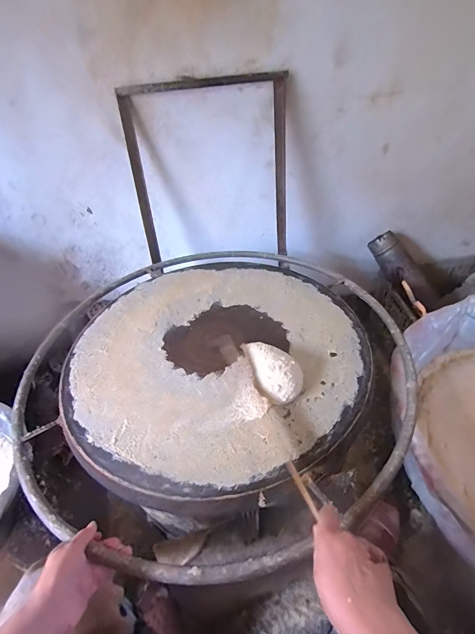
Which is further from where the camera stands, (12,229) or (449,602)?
(12,229)

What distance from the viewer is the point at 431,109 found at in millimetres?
976

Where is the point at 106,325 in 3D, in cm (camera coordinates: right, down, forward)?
(-31.3, 2.0, 79.1)

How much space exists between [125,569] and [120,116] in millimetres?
1019

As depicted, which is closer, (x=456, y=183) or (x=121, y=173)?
(x=121, y=173)

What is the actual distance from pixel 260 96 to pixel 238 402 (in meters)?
0.821

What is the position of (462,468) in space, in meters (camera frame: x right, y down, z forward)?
(0.478, 0.323, 0.707)

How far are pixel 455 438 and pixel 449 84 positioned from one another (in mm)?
950

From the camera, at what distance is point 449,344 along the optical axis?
37.27 inches

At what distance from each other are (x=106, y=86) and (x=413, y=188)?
99.5 centimetres

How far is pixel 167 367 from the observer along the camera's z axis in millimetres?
681

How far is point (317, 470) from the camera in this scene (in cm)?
52.1

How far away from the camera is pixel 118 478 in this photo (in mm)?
517

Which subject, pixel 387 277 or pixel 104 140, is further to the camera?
pixel 387 277

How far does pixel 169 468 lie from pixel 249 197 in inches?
33.88

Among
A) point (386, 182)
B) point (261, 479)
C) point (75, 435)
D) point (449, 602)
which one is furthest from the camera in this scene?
point (386, 182)

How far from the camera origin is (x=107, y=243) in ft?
3.782

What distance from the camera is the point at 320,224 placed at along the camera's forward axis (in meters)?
1.211

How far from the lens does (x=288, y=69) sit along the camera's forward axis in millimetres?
871

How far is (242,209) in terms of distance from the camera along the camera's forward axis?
111.6 cm

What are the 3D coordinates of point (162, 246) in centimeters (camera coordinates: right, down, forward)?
(-26.1, -24.6, 116.1)

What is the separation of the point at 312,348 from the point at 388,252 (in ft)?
2.142

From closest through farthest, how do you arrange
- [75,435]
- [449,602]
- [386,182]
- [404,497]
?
[75,435], [449,602], [404,497], [386,182]
